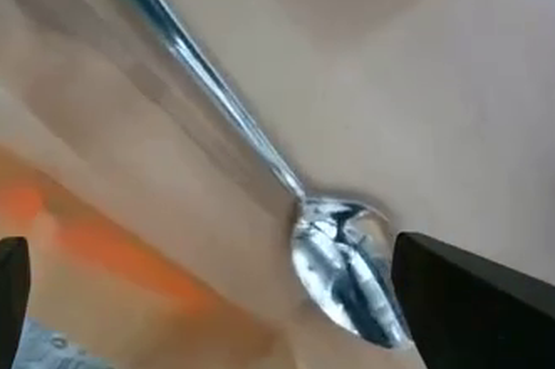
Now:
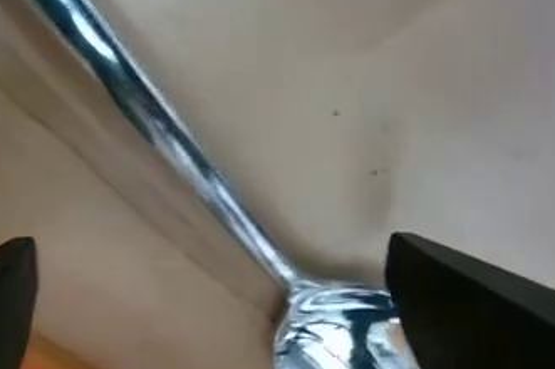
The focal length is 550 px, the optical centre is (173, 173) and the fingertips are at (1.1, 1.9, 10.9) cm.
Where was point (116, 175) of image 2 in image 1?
[200, 134]
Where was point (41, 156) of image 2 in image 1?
[155, 123]
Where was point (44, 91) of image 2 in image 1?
[160, 86]
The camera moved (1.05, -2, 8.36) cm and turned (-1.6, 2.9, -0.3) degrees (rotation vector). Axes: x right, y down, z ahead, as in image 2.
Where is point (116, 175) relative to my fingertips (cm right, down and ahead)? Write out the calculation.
Match in image 1: (200, 134)
Lens distortion: small
Corrected for the turn = (200, 134) rotated by (1.6, -2.9, 0.3) degrees = (172, 119)
Disparity in x = 172 - 116 = 56 px
Pixels from centre = 172 - 173 = -1 px
Depth = (focal length * move right - pixels from centre * move ahead) / disparity = (550 * 1.05 - (-1) * 8.36) / 56 = (577.5 - (-8.36)) / 56 = 585.86 / 56 = 10.5 cm
Right of the camera = (x - centre x) * depth / focal length = (116 - 173) * 10.5 / 550 = -1.1 cm
Down from the camera = (y - centre y) * depth / focal length = (175 - 173) * 10.5 / 550 = 0.0 cm
From the fingertips = (right, down, depth) - fingertips = (-1.1, 0.0, 10.5) - (1.1, 1.9, 10.9) = (-2.2, -1.9, -0.4) cm
Between the fingers? no
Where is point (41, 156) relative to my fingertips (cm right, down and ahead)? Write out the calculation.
Match in image 1: (155, 123)
Lens distortion: small
Corrected for the turn = (155, 123) rotated by (1.6, -2.9, 0.3) degrees = (127, 107)
Disparity in x = 127 - 41 = 86 px
Pixels from centre = 127 - 173 = -46 px
Depth = (focal length * move right - pixels from centre * move ahead) / disparity = (550 * 1.05 - (-46) * 8.36) / 86 = (577.5 - (-384.56)) / 86 = 962.06 / 86 = 11.2 cm
Right of the camera = (x - centre x) * depth / focal length = (41 - 173) * 11.2 / 550 = -2.7 cm
Down from the camera = (y - centre y) * depth / focal length = (156 - 173) * 11.2 / 550 = -0.3 cm
From the fingertips = (right, down, depth) - fingertips = (-2.7, -0.3, 11.2) - (1.1, 1.9, 10.9) = (-3.8, -2.2, 0.3) cm
Between the fingers? no
